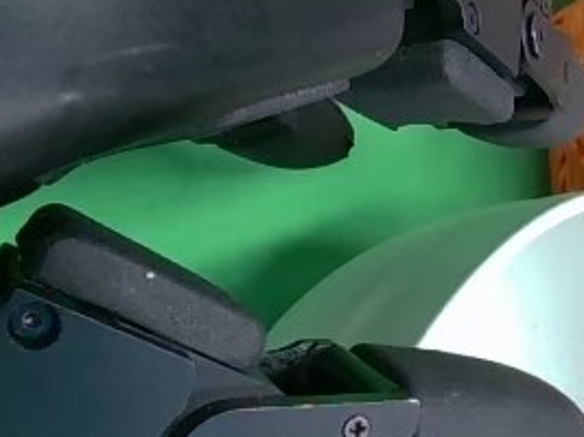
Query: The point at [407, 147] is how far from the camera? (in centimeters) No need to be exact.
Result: It's 28 cm away.
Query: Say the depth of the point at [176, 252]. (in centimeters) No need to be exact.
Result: Around 24 cm.
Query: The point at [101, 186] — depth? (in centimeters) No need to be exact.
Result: Roughly 22 cm from the viewpoint.
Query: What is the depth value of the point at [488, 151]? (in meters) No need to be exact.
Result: About 0.31 m from the camera.
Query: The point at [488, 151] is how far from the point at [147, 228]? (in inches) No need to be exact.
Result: Best guess: 5 in.
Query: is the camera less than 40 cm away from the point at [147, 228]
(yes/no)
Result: Yes.
